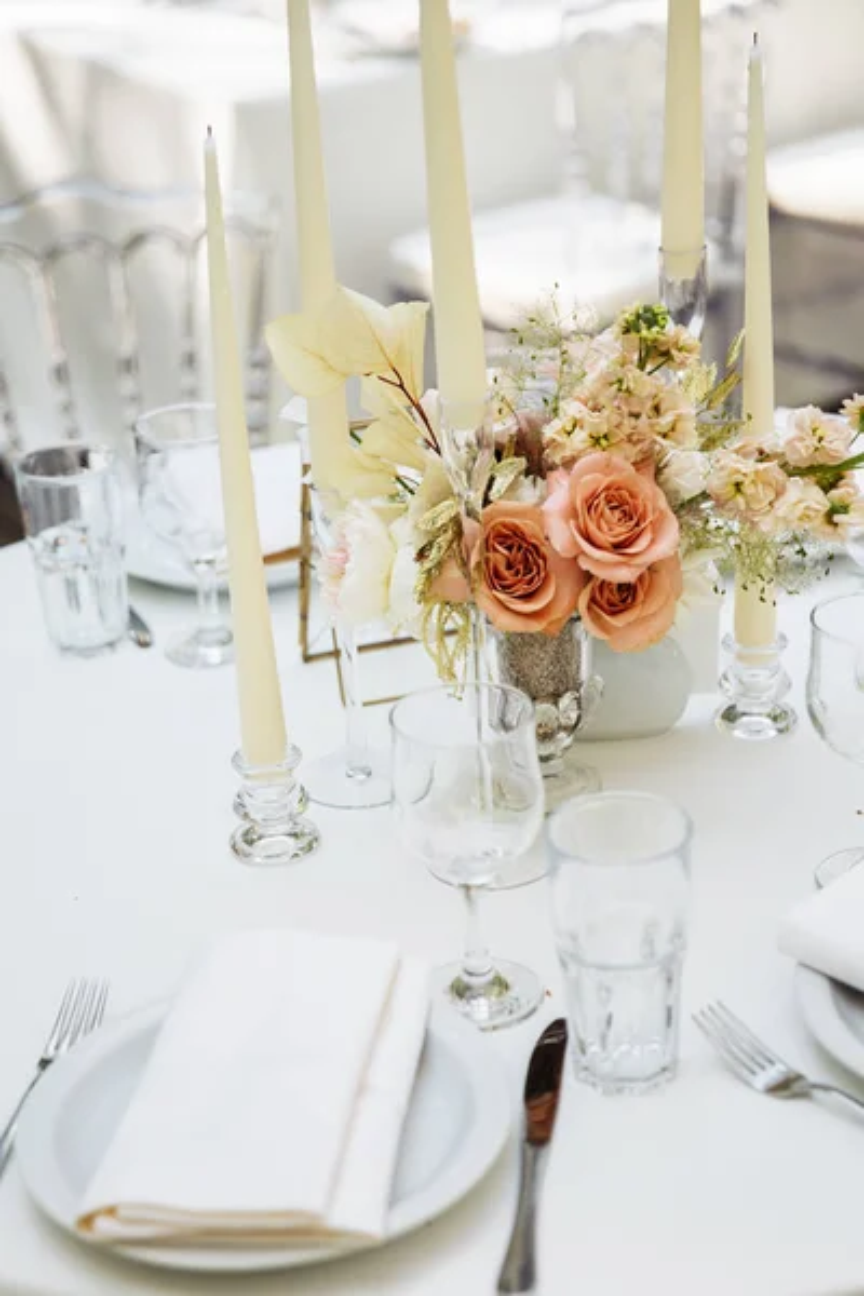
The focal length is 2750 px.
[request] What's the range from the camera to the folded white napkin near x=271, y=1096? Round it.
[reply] I'd estimate 1.3 m.
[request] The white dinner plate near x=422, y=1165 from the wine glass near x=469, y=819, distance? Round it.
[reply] Close to 0.2 m.
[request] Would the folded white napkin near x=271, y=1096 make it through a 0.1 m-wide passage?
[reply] no
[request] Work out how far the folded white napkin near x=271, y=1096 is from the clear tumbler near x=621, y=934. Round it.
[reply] That's roughly 0.2 m.
